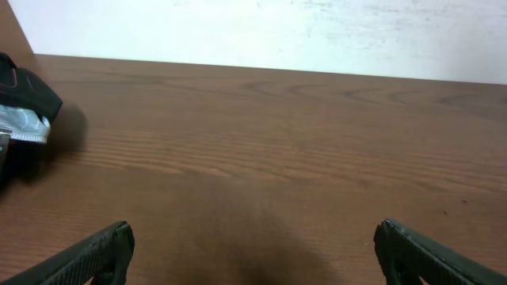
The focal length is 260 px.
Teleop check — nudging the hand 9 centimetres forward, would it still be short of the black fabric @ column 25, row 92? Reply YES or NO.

YES

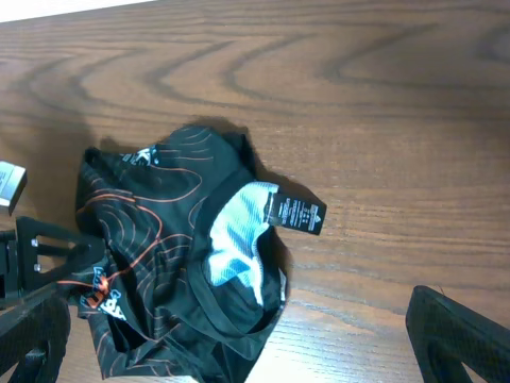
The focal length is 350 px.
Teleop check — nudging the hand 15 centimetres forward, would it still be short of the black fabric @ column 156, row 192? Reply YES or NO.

YES

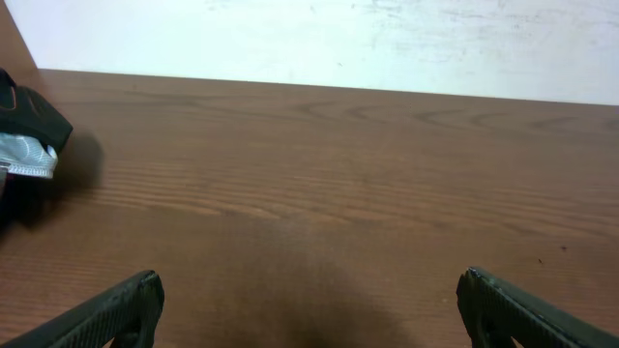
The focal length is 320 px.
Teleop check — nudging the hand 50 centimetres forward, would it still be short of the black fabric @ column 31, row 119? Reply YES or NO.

NO

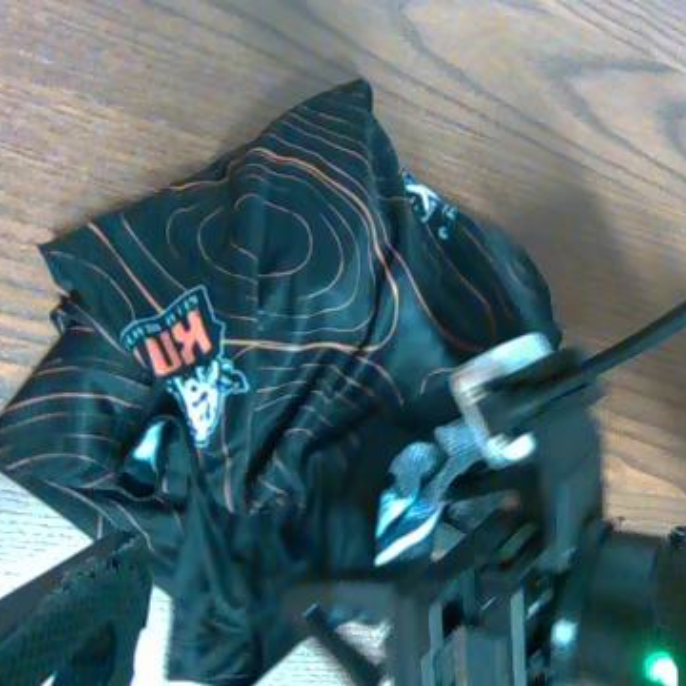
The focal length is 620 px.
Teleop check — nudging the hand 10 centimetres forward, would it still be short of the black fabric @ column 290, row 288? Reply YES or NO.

YES

